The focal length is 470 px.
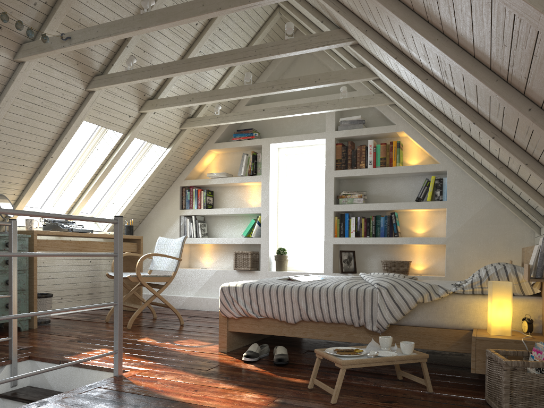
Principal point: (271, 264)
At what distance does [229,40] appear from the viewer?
4.18 metres

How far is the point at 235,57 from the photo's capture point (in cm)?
303

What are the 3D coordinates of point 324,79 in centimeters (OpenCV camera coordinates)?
(39, -135, 340)

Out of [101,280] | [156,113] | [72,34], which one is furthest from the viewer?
[101,280]

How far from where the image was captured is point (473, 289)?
95.2 inches

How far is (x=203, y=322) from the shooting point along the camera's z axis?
430 centimetres

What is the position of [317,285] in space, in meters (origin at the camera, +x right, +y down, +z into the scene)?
(0.27, 0.12, 2.81)

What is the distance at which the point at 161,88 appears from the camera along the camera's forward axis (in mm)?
4076

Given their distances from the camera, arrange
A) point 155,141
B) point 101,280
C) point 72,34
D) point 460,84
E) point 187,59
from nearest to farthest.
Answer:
1. point 460,84
2. point 72,34
3. point 187,59
4. point 155,141
5. point 101,280

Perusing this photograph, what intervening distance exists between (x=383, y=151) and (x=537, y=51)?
343 cm

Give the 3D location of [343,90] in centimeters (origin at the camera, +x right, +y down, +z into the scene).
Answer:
(61, -149, 399)

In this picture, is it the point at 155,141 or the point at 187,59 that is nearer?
the point at 187,59

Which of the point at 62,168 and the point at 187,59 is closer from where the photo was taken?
the point at 187,59

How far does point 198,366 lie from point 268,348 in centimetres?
49

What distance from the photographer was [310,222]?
16.6 feet

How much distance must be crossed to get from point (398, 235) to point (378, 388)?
7.78 feet

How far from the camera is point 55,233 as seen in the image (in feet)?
13.1

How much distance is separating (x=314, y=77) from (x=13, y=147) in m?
2.34

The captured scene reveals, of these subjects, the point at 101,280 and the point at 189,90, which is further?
the point at 101,280

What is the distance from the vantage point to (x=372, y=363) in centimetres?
205

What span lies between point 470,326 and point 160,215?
3935mm

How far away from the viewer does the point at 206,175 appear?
5.41 meters

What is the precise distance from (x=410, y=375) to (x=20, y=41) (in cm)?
309
